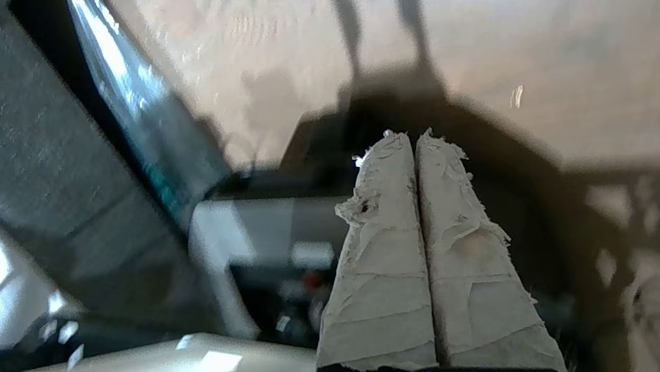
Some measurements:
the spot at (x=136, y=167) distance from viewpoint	88.8 cm
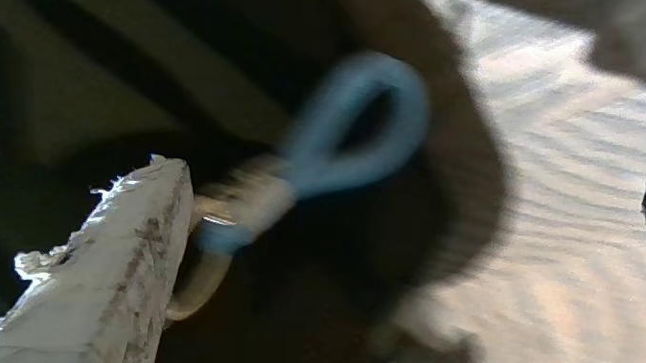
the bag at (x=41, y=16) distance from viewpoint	15.6 cm
